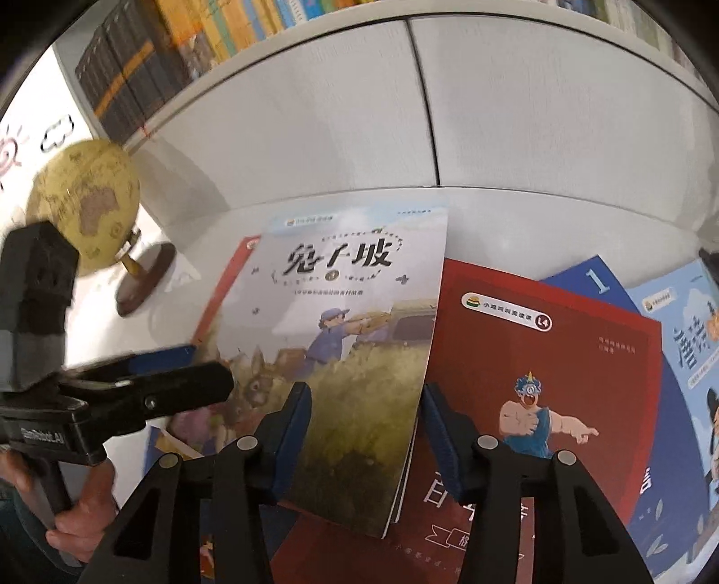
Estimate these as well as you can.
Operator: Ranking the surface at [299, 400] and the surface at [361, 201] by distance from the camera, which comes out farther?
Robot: surface at [361, 201]
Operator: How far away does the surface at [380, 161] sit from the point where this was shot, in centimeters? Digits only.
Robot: 24
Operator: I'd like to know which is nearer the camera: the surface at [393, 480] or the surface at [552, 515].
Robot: surface at [552, 515]
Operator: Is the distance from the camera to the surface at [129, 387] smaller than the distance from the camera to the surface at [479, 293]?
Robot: yes
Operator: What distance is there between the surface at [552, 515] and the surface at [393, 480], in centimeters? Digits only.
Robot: 6
